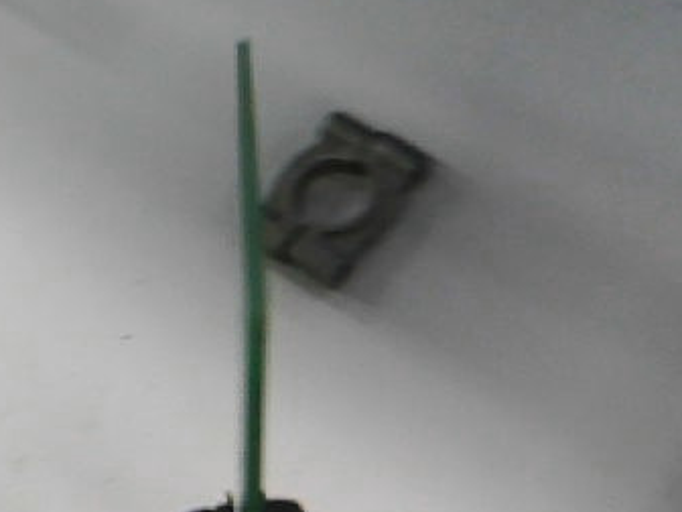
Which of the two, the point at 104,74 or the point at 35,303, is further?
the point at 104,74

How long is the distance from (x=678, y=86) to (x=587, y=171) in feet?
0.13

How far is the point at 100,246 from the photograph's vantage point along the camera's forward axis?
0.35 metres

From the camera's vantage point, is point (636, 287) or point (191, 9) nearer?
point (636, 287)

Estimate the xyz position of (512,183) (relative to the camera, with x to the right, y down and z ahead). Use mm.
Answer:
(54, -23, 330)

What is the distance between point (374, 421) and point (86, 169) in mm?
144

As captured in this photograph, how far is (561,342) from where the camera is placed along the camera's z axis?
31.0 centimetres

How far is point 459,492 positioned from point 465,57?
14.5 cm

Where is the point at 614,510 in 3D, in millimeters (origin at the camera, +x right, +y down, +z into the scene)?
(77, 72, 292)

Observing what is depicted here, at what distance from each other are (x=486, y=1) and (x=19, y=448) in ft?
0.72

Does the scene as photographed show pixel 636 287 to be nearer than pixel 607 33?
Yes

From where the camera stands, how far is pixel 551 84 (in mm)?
340

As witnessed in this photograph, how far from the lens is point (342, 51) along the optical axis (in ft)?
1.18

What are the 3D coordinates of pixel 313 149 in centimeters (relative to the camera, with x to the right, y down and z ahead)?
(-0.9, -3.6, 33.7)

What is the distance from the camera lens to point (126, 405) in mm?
330

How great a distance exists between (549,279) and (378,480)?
0.08m

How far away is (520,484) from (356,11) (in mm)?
173

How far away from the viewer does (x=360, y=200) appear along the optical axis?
0.33 meters

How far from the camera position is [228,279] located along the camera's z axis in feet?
1.11

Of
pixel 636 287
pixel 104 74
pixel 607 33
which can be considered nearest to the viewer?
pixel 636 287

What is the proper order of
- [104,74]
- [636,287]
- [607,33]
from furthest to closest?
[104,74] > [607,33] > [636,287]

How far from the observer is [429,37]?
35.4cm

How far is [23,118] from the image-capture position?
37.8cm
